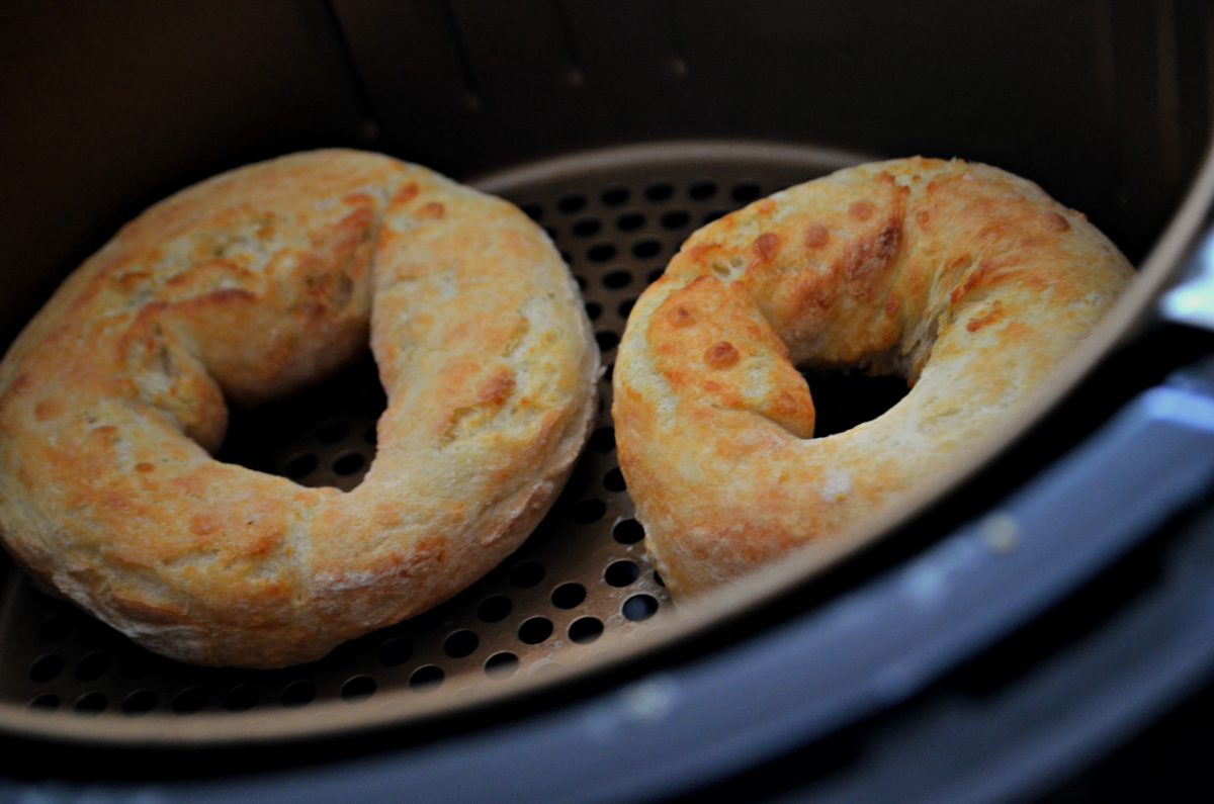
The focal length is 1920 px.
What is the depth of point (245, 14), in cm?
42.6
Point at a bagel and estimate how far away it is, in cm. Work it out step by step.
Position in the image: (842, 307)
Opposite edges: (630, 489), (1067, 209)
Span in pixels = √((1067 − 630)² + (489 − 209)²) = 519 px
Real span ≈ 9.5 cm
Distance = focal length × real span / span in pixels = 1920 × 9.5 / 519 = 35.1 cm
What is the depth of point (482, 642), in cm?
36.6
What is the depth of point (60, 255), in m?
0.42
